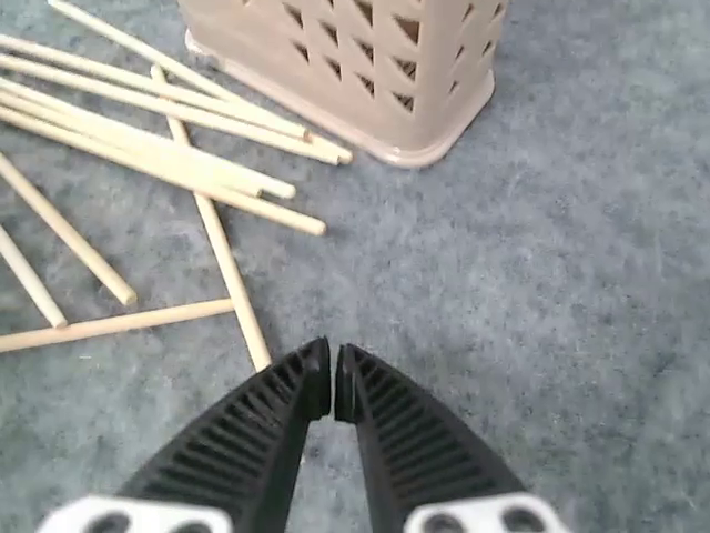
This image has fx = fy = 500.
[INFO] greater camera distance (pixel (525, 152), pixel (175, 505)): pixel (525, 152)
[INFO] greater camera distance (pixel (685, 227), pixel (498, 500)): pixel (685, 227)
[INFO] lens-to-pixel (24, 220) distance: 197 millimetres
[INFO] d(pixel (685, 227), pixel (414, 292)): 106 millimetres
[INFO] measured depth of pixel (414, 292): 181 millimetres
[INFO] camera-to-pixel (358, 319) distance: 176 millimetres
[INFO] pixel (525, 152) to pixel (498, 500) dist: 160 millimetres
